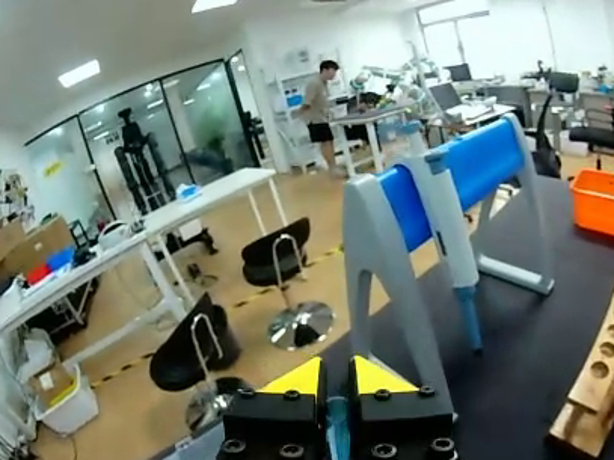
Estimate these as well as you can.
**Question:** Find the distance between point (x=284, y=153) and the camera.
(A) 10.9 m
(B) 2.3 m
(C) 23.5 m
(D) 5.0 m
**Answer:** D

**Question:** Find the distance between point (x=190, y=52) and the camera.
(A) 1.5 m
(B) 2.7 m
(C) 4.8 m
**Answer:** C

**Question:** Find the distance between point (x=411, y=18) and the camera.
(A) 1.9 m
(B) 3.1 m
(C) 5.3 m
**Answer:** C

**Question:** Find the distance between point (x=325, y=98) and the camera.
(A) 3.7 m
(B) 1.8 m
(C) 7.4 m
(D) 14.9 m
**Answer:** A

**Question:** Find the distance between point (x=168, y=109) and the camera.
(A) 3.4 m
(B) 5.0 m
(C) 11.2 m
(D) 7.5 m
**Answer:** B

**Question:** Find the distance between point (x=442, y=89) and the camera.
(A) 7.3 m
(B) 3.9 m
(C) 2.1 m
**Answer:** C

**Question:** Are the camera and point (x=207, y=433) separated by more than 0.2 m?
(A) No
(B) Yes
**Answer:** B

